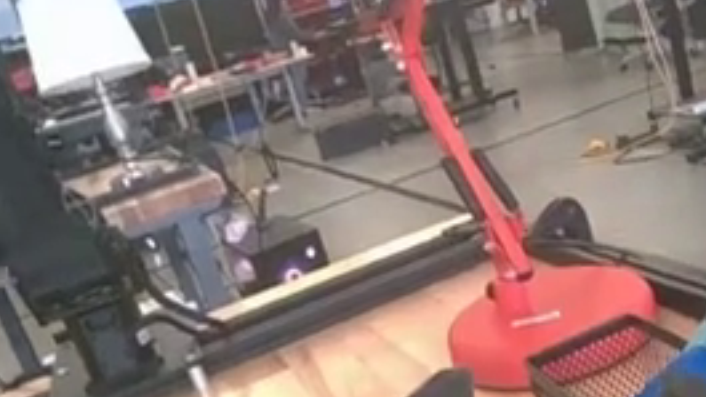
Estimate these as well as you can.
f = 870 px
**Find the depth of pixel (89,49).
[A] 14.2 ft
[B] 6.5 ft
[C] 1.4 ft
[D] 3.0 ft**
B

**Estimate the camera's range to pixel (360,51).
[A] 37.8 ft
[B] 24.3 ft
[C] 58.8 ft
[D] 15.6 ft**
D

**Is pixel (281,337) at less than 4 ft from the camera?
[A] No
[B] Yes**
B

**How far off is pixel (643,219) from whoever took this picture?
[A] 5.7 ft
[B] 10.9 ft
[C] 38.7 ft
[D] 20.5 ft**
B

